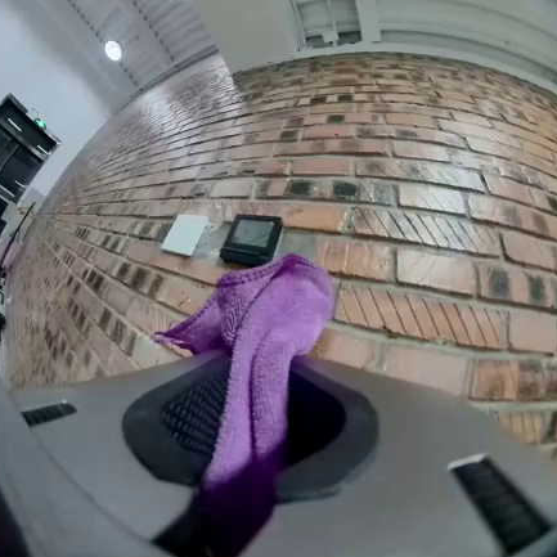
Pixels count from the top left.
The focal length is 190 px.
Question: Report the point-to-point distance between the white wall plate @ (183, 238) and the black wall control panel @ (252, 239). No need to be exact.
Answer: Approx. 6 in

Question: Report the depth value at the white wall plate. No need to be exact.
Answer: Approx. 15 in

